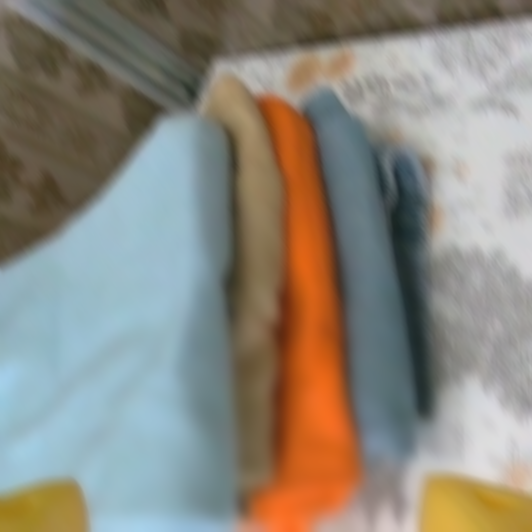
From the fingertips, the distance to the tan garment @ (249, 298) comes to eight inches.
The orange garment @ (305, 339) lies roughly eight inches from the fingertips.
